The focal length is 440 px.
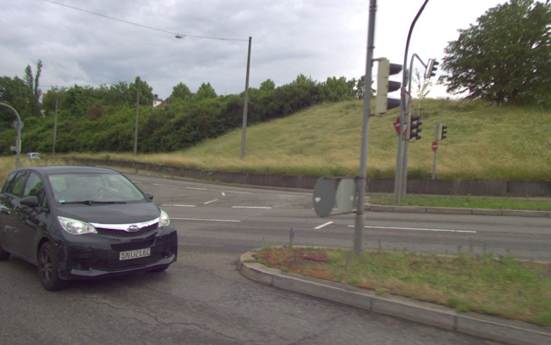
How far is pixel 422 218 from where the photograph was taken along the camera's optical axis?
1320 cm

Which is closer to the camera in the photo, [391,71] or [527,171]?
[391,71]

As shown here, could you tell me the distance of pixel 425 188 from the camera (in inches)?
972

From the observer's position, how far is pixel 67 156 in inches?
3081

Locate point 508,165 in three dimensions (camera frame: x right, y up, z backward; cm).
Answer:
(1306, 40, -2482)

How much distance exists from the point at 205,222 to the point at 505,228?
7914mm

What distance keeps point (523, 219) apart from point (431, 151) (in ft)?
41.3

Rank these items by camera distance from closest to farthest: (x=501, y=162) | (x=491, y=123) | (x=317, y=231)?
(x=317, y=231), (x=501, y=162), (x=491, y=123)

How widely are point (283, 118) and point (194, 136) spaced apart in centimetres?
1115

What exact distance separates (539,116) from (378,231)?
2962cm

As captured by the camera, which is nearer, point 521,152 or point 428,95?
point 521,152

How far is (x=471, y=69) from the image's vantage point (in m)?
39.7

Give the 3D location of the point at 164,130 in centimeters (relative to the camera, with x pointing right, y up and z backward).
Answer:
(-1482, 541, -5846)

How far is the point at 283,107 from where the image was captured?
52.1 metres

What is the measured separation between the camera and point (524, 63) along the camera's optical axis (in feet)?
116

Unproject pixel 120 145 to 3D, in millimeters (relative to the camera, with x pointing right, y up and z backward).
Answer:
(-23441, 3917, -65889)

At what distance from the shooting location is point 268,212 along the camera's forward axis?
1482 centimetres

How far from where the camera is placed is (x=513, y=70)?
1382 inches

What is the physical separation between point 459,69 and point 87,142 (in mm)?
60690

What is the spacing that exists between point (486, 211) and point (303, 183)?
16301 millimetres

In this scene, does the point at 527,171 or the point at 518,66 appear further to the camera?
the point at 518,66

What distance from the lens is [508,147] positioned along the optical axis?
27.9 m

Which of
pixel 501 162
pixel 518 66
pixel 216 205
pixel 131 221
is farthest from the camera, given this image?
pixel 518 66
